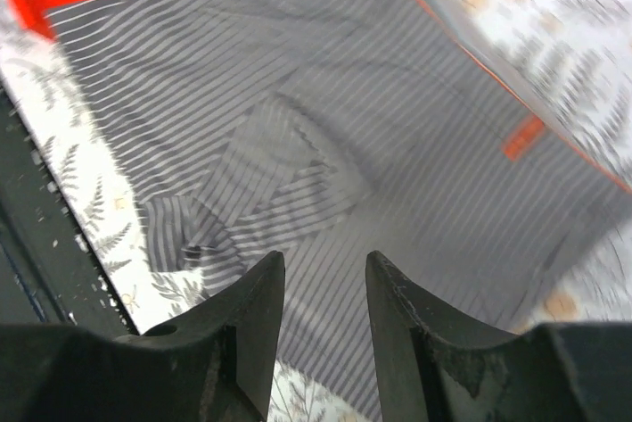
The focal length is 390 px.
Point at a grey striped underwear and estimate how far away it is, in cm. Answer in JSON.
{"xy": [305, 123], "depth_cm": 26.7}
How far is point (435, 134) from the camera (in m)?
0.26
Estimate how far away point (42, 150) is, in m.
0.29
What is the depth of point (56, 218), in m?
0.29
